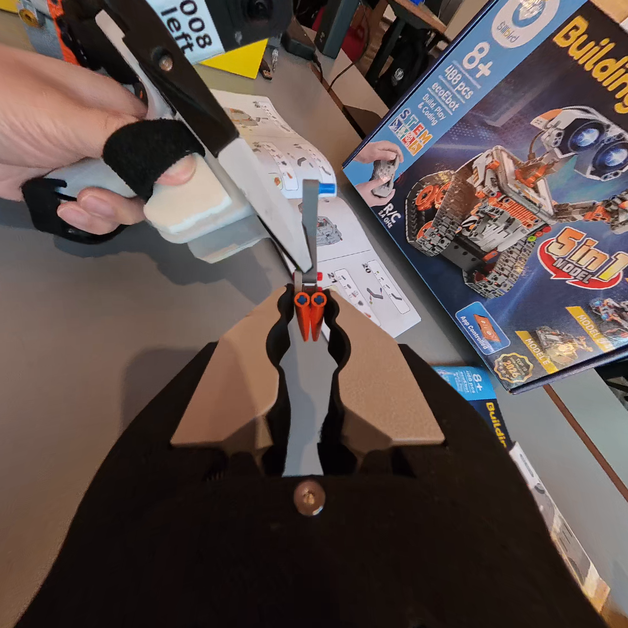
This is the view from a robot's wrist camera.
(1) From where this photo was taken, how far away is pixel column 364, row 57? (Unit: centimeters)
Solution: Roughly 307.2 cm.
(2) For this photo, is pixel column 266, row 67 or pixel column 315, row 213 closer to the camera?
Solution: Pixel column 315, row 213.
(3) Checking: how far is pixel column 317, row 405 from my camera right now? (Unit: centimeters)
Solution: Roughly 19.9 cm.
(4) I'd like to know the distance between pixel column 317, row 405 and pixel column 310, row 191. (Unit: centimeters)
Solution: Roughly 14.8 cm.
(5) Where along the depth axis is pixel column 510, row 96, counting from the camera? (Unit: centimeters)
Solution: Roughly 23.8 cm.
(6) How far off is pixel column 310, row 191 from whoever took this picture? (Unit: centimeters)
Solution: Roughly 12.4 cm.
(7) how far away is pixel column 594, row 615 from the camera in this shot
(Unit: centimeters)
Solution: Roughly 4.1 cm.
